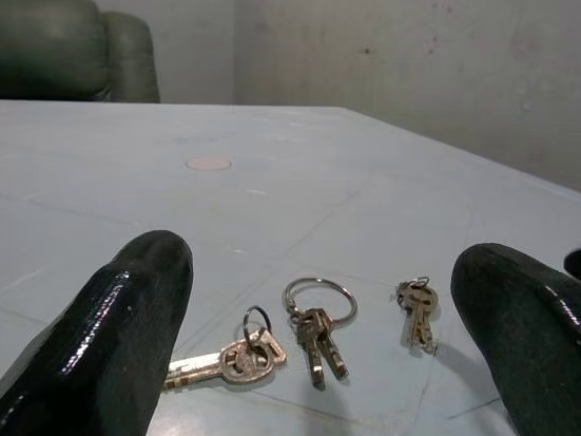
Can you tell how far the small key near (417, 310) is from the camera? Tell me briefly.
About 24.2 cm from the camera.
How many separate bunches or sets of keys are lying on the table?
There are three sets of keys on the table.
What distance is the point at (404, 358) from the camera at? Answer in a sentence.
Its depth is about 21.0 cm.
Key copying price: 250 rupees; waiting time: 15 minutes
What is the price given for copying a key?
The price given for copying a key is 250 rupees.
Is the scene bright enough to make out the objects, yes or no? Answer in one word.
Yes
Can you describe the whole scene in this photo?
Several metal keys on rings lie on a pale, scuffed tabletop between two black gripper fingers. Behind the table are a plain, marked wall and part of a dark green padded seat.
